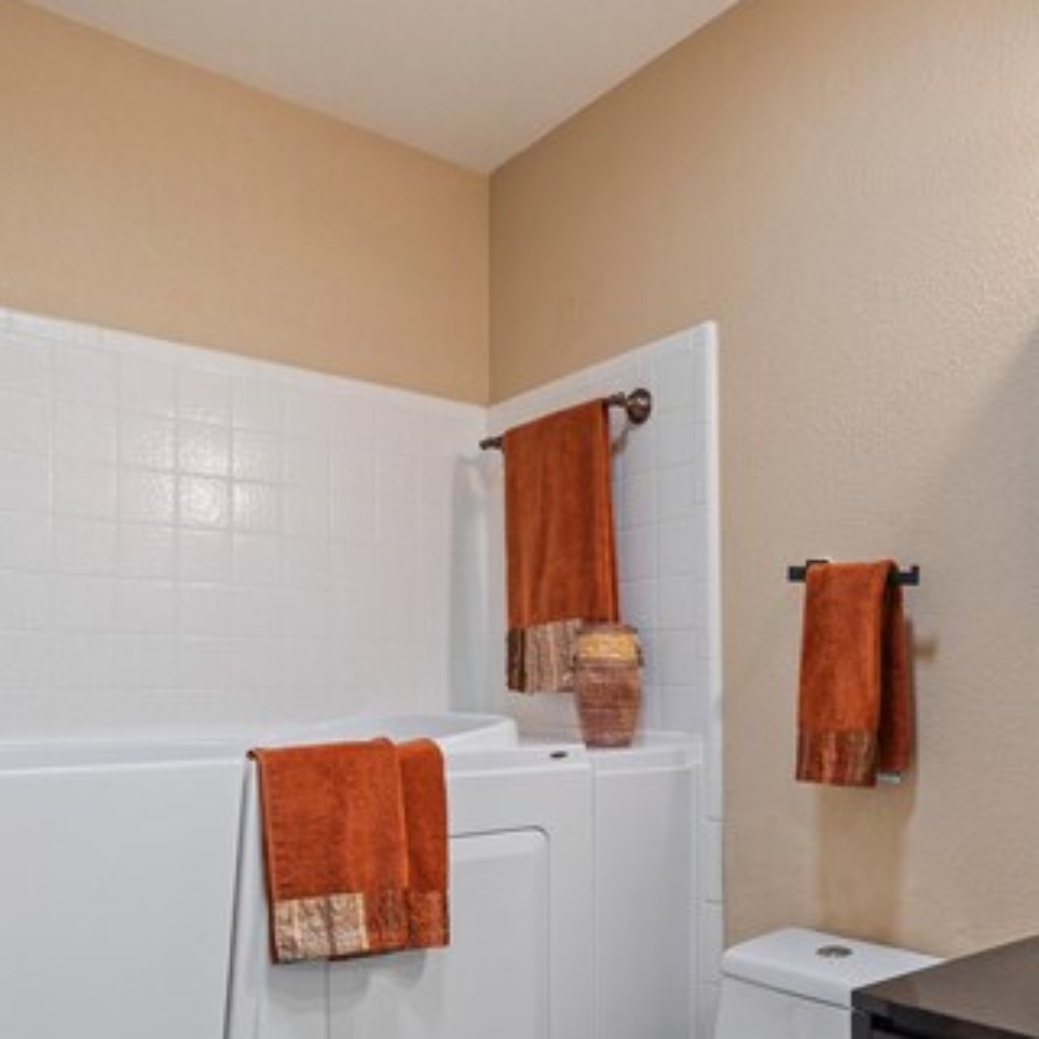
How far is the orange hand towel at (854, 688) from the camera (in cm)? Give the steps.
Endpoints: (855, 561), (854, 788)
Actual size ≈ 38.1 cm
Size in the image = √((855 − 854)² + (788 − 561)²) = 227 px
Focal length ≈ 1090 px
Depth = focal length × actual size ÷ size in the image = 1090 × 38.1 ÷ 227 = 182.9 cm
